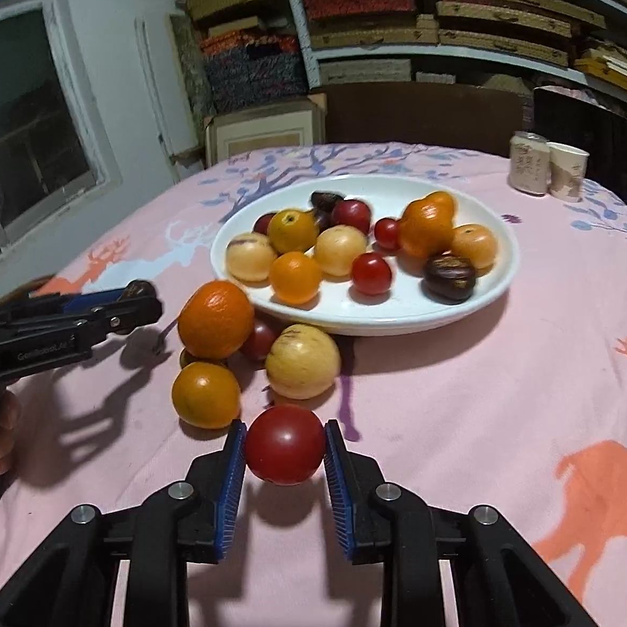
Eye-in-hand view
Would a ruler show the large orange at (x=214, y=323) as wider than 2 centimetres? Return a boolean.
true

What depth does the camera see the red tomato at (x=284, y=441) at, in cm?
10.8 centimetres

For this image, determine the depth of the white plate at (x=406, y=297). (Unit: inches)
8.6 inches

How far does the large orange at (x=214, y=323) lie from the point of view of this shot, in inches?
6.5 inches

